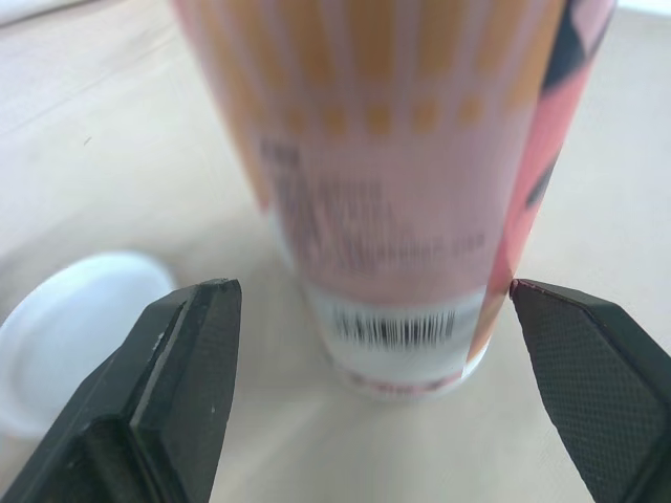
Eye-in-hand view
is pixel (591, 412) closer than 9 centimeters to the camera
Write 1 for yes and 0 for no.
1
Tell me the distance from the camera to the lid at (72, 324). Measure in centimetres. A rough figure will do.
16
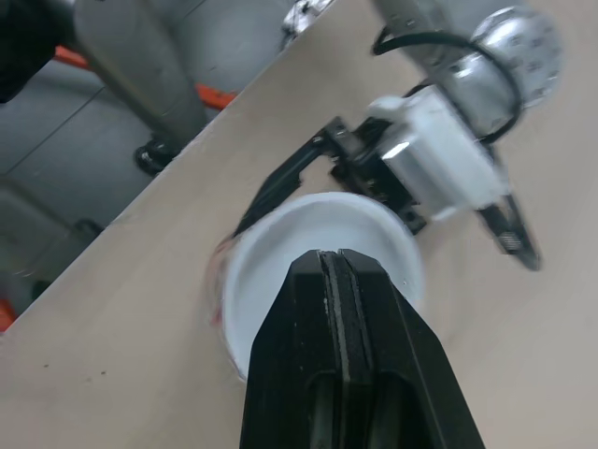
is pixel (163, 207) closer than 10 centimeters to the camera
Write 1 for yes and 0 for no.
0
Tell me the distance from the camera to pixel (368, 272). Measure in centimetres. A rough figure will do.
8
